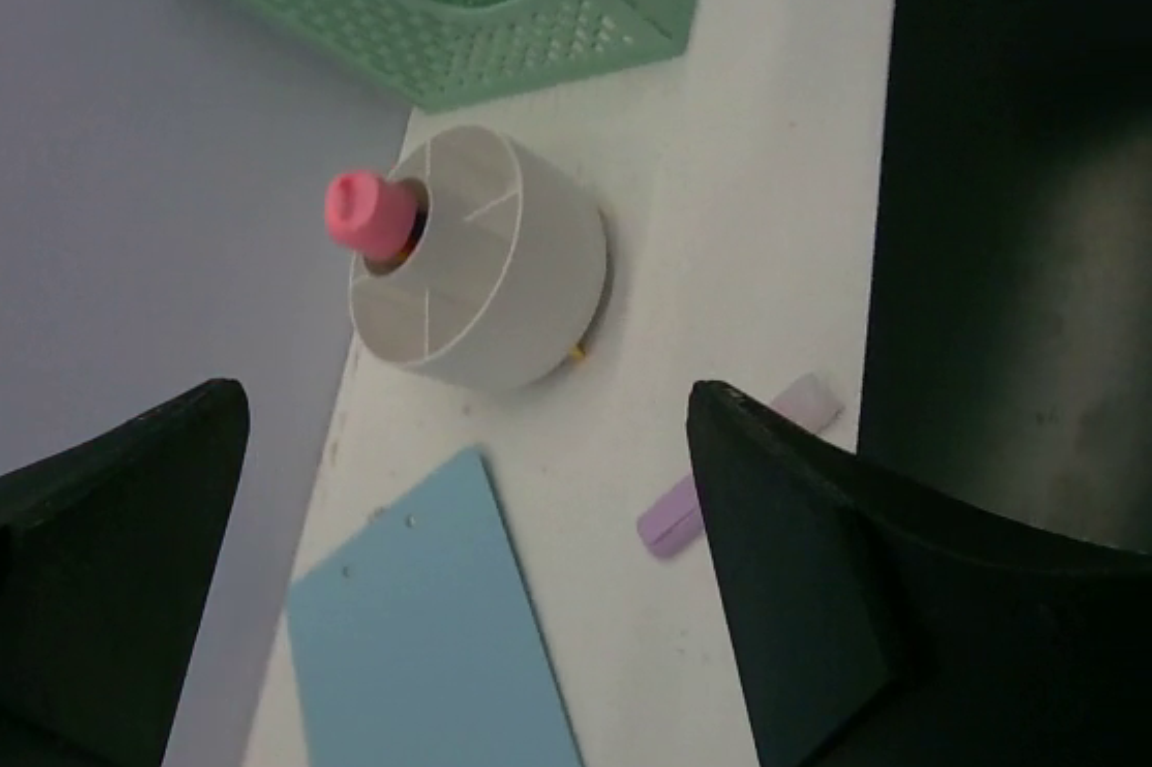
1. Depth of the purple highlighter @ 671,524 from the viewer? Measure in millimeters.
389 millimeters
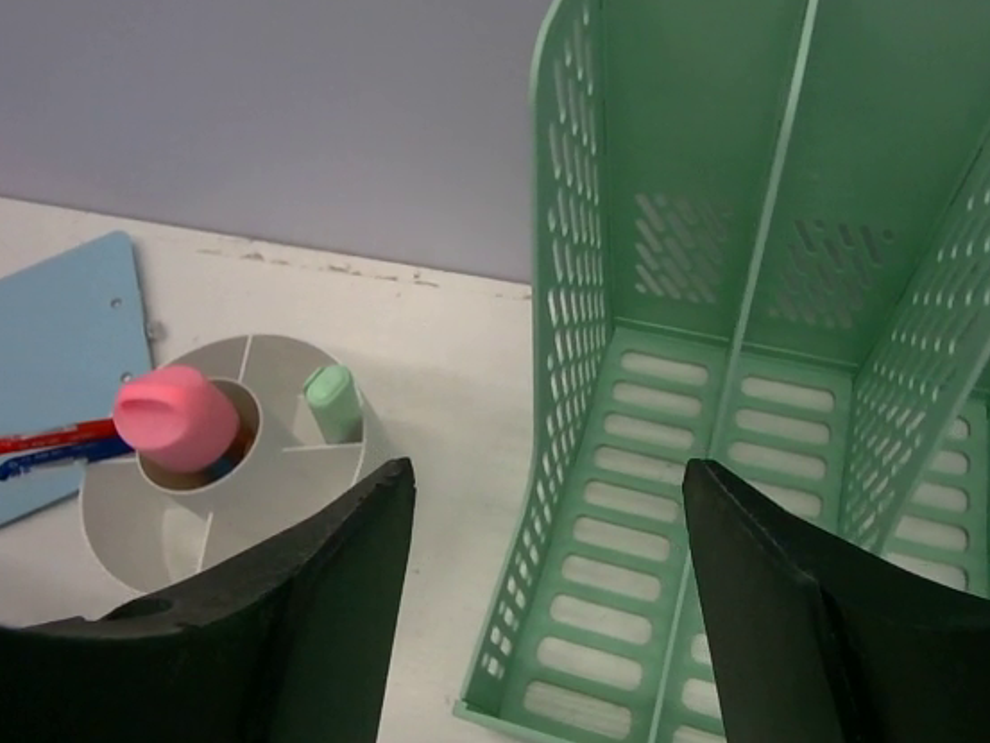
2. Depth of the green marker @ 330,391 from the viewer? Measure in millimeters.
314 millimeters
